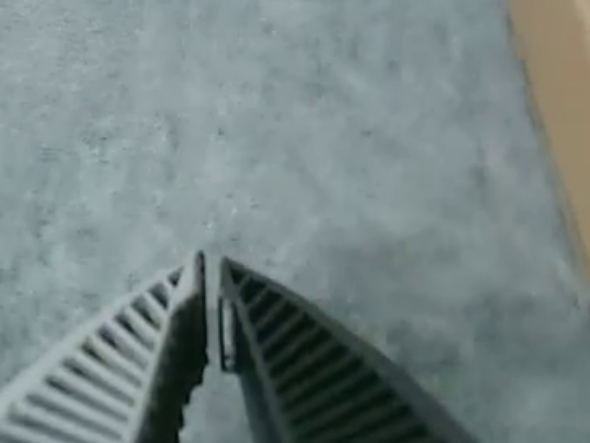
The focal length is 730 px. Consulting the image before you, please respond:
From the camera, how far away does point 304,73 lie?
221mm

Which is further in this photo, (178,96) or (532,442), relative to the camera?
(178,96)

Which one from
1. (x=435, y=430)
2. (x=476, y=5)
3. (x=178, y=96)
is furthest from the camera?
(x=476, y=5)

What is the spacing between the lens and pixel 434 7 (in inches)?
9.48

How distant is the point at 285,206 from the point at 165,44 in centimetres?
6.7

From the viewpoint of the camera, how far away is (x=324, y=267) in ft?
0.62

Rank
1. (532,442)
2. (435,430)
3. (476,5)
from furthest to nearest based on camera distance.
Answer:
(476,5), (532,442), (435,430)

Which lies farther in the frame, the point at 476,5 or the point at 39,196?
the point at 476,5

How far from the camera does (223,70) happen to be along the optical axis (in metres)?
0.22

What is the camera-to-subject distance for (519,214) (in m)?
0.20

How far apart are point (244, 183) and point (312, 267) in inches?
1.20

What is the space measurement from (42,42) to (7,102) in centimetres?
2.4

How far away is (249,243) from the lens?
0.623 ft

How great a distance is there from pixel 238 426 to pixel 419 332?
0.163 ft

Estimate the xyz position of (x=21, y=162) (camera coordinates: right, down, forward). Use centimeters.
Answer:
(-7.3, -1.6, 19.4)

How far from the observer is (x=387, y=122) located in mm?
214

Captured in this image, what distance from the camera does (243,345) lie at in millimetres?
108

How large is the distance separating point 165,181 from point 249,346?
0.332 ft

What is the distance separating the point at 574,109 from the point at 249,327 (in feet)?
0.44

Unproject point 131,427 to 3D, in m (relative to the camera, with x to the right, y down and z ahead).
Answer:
(-0.019, 0.024, 0.086)

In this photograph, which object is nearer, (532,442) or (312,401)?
(312,401)

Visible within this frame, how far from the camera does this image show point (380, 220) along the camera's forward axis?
0.649ft

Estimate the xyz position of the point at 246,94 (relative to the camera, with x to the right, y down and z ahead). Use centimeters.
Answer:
(-1.4, -3.8, 21.4)
